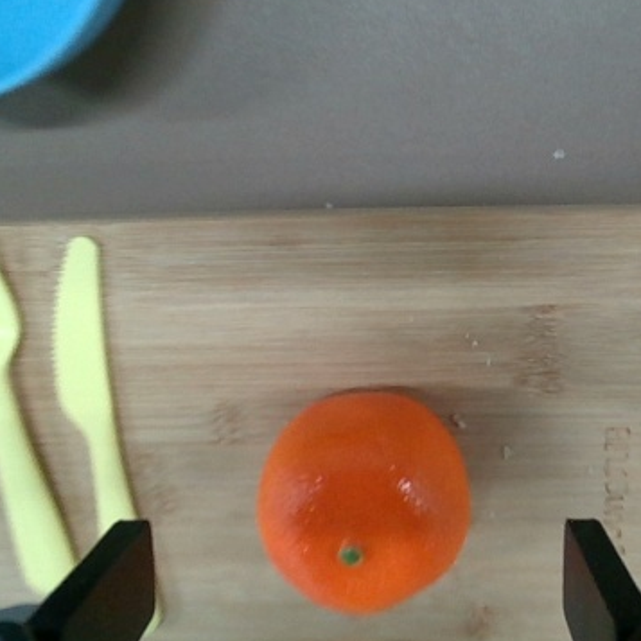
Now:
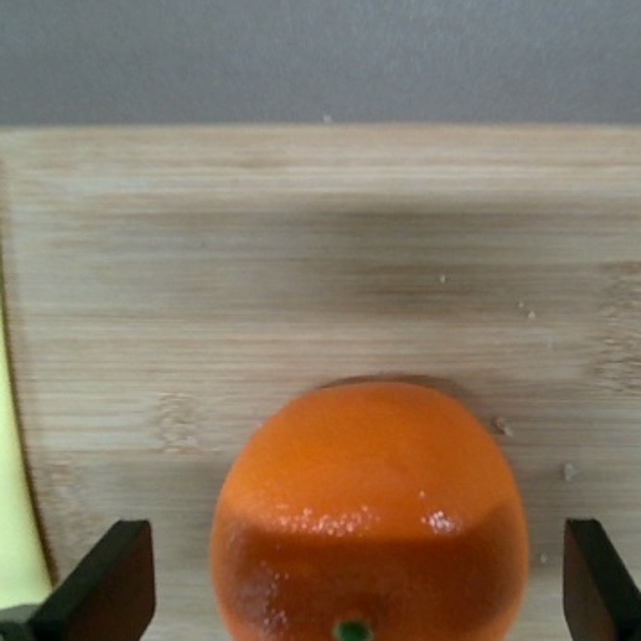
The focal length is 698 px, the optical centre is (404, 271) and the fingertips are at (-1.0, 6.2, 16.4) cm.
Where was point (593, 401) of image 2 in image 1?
[521, 402]
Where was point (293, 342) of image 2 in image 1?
[309, 364]
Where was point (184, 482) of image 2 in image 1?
[233, 464]
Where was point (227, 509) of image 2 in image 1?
[266, 479]
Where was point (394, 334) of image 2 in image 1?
[379, 358]
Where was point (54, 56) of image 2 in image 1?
[136, 168]
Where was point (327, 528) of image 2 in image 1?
[332, 491]
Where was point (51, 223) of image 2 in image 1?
[138, 285]
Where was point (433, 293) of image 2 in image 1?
[406, 329]
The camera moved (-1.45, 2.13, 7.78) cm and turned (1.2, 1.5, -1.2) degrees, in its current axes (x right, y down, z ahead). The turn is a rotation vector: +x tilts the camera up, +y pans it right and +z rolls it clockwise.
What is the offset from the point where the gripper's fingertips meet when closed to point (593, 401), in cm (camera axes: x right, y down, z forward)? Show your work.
Match in image 1: (521, 402)
Lens distortion: small
With the camera's turn undone = (521, 402) rotated by (-1.2, -1.5, 1.2) degrees = (500, 419)
Disparity in x = 500 − 593 = -93 px
Pixels from centre = 500 − 404 = 96 px
Depth = (focal length × move right − pixels from centre × move ahead) ÷ disparity = (698 × (-1.45) − 96 × 7.78) ÷ (-93) = (-1012.1 − 746.88) ÷ (-93) = -1758.98 ÷ (-93) = 18.9 cm
Right of the camera = (x − centre x) × depth ÷ focal length = (593 − 404) × 18.9 ÷ 698 = 5.1 cm
Down from the camera = (y − centre y) × depth ÷ focal length = (401 − 271) × 18.9 ÷ 698 = 3.5 cm
Offset = (right, down, depth) − fingertips = (5.1, 3.5, 18.9) − (-1.0, 6.2, 16.4) = (6.1, -2.7, 2.5) cm
Is that point where the fingertips would close? no
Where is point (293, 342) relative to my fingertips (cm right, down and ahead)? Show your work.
Match in image 1: (309, 364)
Lens distortion: small
With the camera's turn undone = (309, 364) rotated by (-1.2, -1.5, 1.2) degrees = (288, 377)
Disparity in y = 377 − 342 = 35 px
Pixels from centre = 377 − 271 = 106 px
Depth = (focal length × move down − pixels from centre × move ahead) ÷ disparity = (698 × 2.13 − 106 × 7.78) ÷ 35 = (1486.74 − 824.68) ÷ 35 = 662.06 ÷ 35 = 18.9 cm
Right of the camera = (x − centre x) × depth ÷ focal length = (293 − 404) × 18.9 ÷ 698 = -3.0 cm
Down from the camera = (y − centre y) × depth ÷ focal length = (342 − 271) × 18.9 ÷ 698 = 1.9 cm
Offset = (right, down, depth) − fingertips = (-3.0, 1.9, 18.9) − (-1.0, 6.2, 16.4) = (-2.0, -4.3, 2.5) cm
Is that point where the fingertips would close? no
